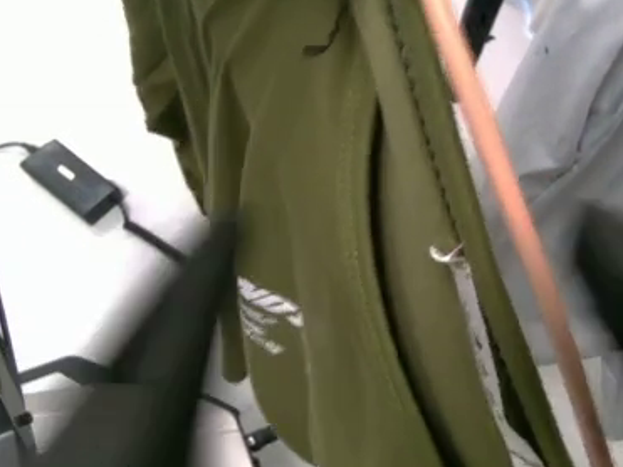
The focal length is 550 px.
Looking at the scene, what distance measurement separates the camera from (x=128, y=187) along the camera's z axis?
1.261 meters

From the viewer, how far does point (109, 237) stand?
120.7 centimetres

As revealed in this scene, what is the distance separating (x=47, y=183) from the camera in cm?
122.6

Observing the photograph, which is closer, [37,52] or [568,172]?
[568,172]

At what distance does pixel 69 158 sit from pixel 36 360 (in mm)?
439

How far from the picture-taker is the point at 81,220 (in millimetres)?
1221

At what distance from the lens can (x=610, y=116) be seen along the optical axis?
36.0 cm

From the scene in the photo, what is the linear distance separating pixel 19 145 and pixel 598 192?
1.259 m

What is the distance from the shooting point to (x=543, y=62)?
37.3cm

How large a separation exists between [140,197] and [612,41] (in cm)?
109.1

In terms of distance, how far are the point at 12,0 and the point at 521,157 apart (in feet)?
4.955

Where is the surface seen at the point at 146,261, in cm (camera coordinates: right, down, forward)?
(-34.4, 5.7, 118.9)

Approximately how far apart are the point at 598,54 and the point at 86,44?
4.529 feet

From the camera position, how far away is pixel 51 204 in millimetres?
1235

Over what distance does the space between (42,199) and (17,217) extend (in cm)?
6.2

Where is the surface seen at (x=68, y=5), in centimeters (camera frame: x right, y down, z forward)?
(-63.6, -60.1, 147.9)

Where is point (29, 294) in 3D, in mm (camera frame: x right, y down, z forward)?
(-563, 122, 1147)

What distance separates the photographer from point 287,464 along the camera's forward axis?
1020 millimetres

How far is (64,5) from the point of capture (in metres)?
1.478
